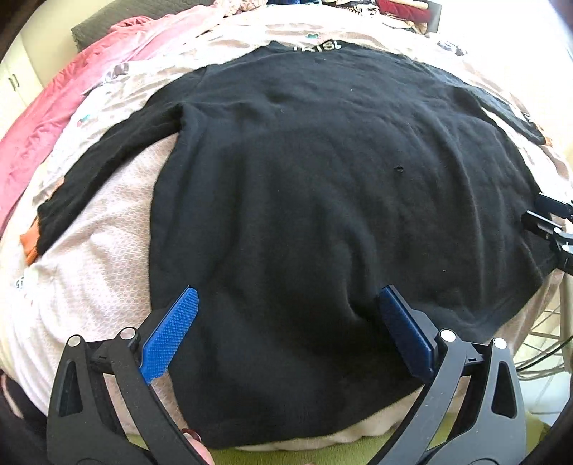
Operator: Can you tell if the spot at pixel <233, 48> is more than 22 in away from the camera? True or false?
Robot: False
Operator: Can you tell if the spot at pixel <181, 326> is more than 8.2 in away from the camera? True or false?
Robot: False
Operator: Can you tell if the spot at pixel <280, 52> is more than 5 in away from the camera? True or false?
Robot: True
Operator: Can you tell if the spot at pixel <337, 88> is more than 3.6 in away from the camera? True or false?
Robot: True
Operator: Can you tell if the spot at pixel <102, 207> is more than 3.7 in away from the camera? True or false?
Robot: True
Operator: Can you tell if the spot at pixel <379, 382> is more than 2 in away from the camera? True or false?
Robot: True
